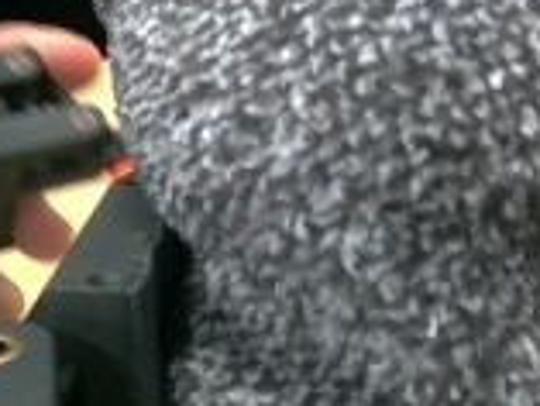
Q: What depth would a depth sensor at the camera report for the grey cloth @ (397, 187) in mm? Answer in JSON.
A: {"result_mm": 67}
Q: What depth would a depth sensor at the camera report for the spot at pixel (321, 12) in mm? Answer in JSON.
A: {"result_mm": 68}
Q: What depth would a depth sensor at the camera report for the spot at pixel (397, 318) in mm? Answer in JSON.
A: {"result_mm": 69}
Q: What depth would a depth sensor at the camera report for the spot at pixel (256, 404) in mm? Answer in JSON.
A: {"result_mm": 76}
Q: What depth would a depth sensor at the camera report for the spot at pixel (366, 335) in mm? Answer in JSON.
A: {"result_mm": 70}
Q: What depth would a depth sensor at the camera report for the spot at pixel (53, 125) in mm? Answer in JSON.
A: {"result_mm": 166}
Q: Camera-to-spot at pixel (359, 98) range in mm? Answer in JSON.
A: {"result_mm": 67}
